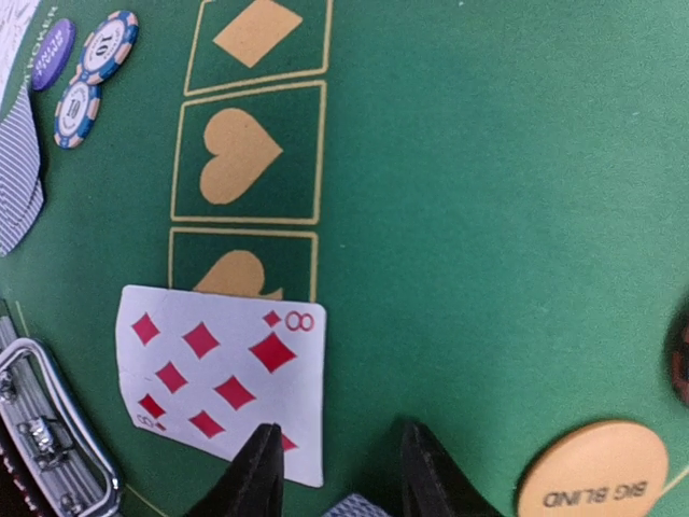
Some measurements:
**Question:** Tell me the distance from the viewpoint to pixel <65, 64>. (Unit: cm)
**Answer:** I'd estimate 14.5 centimeters.

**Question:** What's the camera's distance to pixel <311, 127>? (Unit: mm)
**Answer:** I'd estimate 101 millimeters.

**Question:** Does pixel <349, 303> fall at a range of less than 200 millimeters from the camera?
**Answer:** Yes.

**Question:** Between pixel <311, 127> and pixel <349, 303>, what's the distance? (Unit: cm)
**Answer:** My estimate is 5.1 centimeters.

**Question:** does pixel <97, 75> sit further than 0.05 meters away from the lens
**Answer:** Yes.

